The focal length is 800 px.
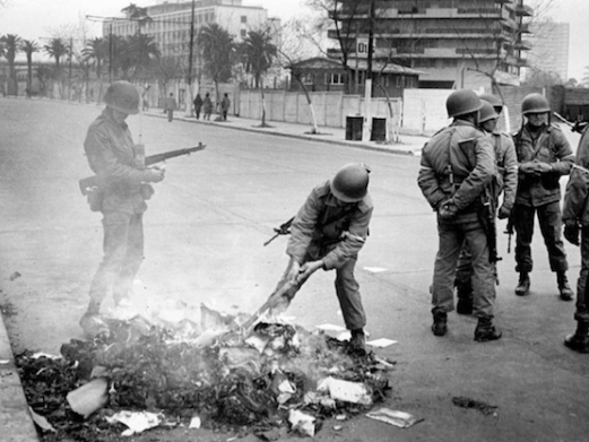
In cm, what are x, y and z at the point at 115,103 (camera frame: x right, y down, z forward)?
(-138, -91, 614)

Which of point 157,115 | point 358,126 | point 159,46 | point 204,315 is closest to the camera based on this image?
point 204,315

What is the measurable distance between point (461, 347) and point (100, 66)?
28.9m

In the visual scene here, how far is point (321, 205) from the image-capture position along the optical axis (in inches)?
217

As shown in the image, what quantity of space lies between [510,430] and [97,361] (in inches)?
98.8

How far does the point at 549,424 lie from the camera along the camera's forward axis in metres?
4.64

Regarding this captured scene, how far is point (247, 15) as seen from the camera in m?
78.0

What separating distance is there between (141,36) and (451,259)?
35.7 m

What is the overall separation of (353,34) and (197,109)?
2469 cm

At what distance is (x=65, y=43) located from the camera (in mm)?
36098

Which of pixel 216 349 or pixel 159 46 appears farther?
pixel 159 46

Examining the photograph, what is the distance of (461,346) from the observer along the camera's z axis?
6.15m

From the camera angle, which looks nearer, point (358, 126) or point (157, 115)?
point (358, 126)

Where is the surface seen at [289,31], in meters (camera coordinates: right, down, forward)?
(-0.31, -13.12, 55.06)

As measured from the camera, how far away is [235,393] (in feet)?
15.2

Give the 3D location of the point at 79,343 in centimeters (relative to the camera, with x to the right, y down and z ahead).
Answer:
(-145, 82, 535)

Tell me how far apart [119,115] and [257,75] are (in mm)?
51936

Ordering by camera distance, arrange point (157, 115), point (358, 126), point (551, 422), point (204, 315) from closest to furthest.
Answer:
point (551, 422)
point (204, 315)
point (358, 126)
point (157, 115)

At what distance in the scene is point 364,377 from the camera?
516cm

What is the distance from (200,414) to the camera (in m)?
4.58

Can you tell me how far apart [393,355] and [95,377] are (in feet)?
7.25

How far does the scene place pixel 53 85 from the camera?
63.1 m

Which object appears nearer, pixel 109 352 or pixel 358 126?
pixel 109 352
